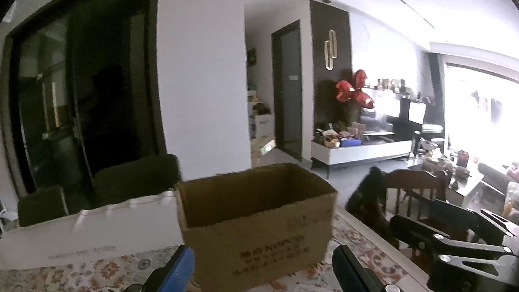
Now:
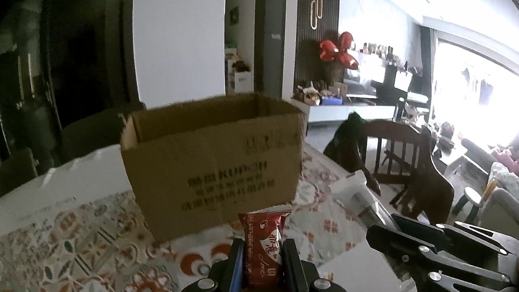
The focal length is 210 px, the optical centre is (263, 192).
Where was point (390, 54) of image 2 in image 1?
[403, 87]
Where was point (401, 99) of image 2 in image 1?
[416, 131]
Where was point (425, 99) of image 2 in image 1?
[439, 129]
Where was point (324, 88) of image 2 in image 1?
[343, 129]
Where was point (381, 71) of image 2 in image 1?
[396, 104]
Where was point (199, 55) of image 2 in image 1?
[223, 103]
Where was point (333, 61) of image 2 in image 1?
[350, 101]
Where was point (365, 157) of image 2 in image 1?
[385, 207]
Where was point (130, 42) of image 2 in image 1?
[156, 87]
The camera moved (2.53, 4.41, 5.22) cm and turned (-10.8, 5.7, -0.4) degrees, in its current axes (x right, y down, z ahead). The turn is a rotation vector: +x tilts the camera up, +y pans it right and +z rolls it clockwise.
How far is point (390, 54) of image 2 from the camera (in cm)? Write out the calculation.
In image 1: (403, 87)
Lens distortion: too large to triangulate
Estimated depth ≈ 247.5 cm
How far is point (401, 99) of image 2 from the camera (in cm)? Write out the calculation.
In image 1: (416, 131)
Lens distortion: too large to triangulate
Estimated depth ≈ 270.0 cm
